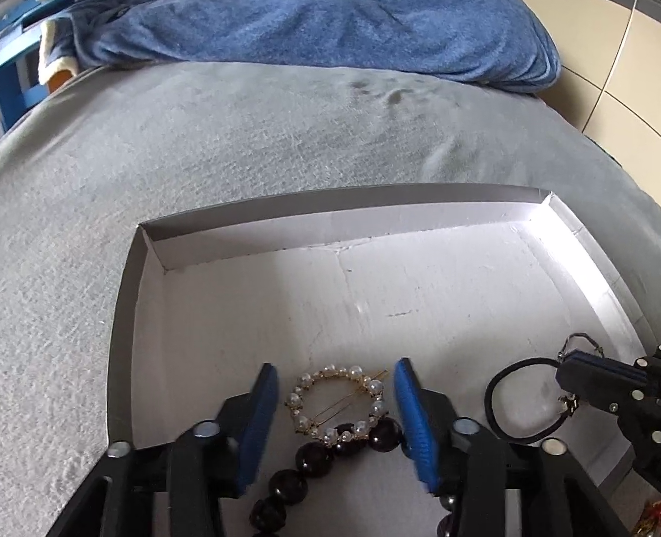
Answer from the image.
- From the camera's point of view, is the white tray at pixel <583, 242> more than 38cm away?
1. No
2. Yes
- 1
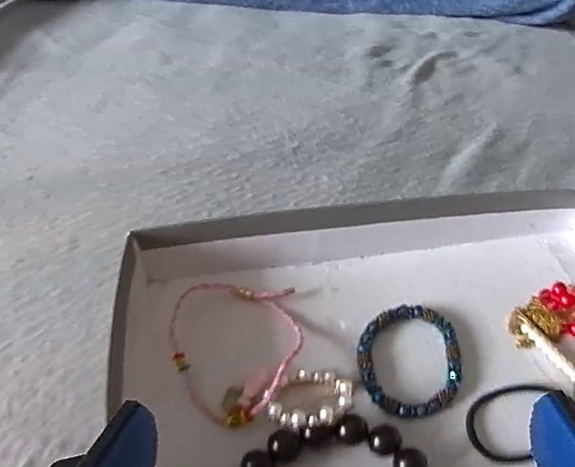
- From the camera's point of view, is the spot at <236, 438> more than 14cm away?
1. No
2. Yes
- 2
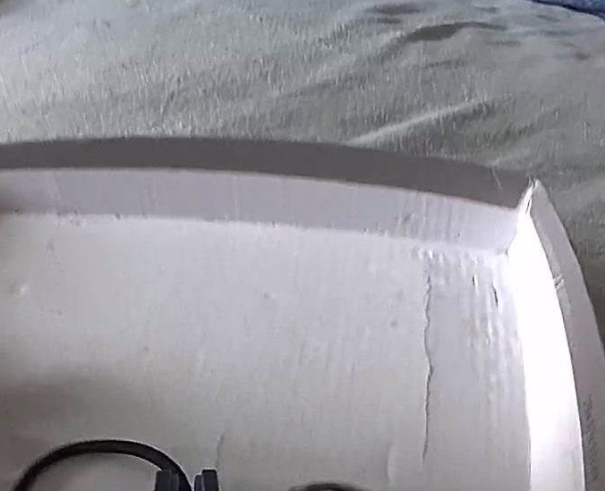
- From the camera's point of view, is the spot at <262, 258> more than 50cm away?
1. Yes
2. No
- 2
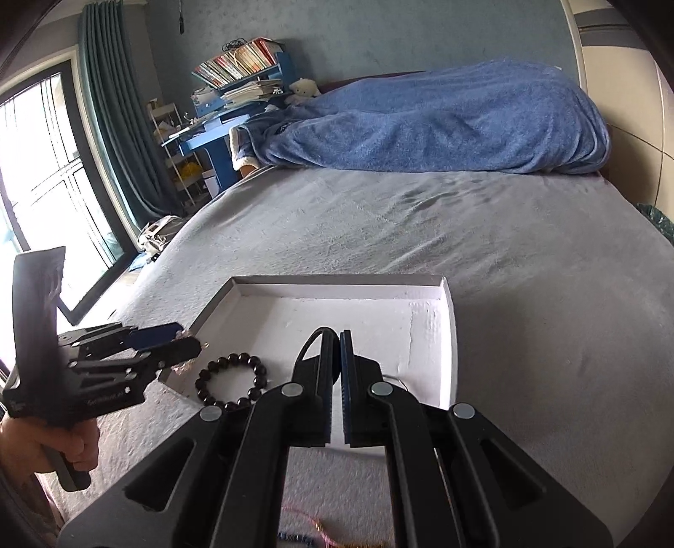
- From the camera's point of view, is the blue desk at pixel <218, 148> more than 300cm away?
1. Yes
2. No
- 2
